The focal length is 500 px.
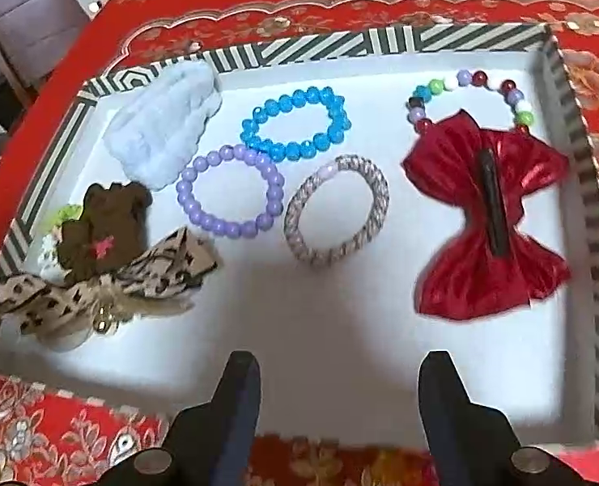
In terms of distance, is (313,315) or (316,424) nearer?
(316,424)

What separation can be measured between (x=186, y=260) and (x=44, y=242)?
0.423ft

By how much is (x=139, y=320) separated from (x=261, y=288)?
0.072 m

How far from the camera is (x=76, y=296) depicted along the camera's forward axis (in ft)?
0.845

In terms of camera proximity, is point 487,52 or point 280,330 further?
point 487,52

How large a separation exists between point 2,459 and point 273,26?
36.5 centimetres

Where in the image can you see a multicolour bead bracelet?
(470, 95)

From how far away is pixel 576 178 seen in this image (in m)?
0.207

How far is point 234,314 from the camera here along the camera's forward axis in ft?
0.808

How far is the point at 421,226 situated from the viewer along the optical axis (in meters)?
0.240

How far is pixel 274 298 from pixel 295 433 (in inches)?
2.64

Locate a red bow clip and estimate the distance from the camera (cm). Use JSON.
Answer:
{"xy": [489, 217], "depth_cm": 20.9}

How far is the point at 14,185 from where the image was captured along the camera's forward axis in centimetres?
37.5

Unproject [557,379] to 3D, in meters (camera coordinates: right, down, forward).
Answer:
(0.107, 0.058, 0.183)

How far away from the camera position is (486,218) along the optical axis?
8.34 inches

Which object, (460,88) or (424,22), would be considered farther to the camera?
(424,22)

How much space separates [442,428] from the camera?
92 millimetres

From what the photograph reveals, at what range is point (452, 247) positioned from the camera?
21.7cm

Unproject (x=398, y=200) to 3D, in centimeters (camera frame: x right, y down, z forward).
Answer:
(5.0, -2.1, 25.1)
